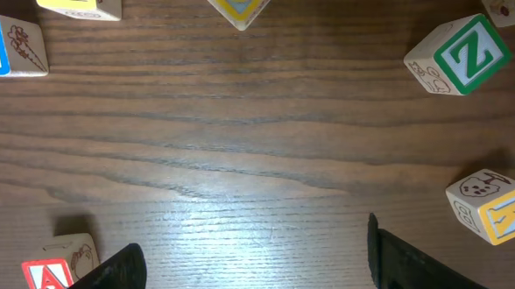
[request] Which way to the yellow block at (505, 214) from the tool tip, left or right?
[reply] I'm going with right.
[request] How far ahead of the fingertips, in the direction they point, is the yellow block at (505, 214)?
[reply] Approximately 6.7 centimeters.
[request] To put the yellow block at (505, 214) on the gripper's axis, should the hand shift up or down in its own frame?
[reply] The gripper should go down.
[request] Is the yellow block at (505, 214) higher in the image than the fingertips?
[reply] Yes.
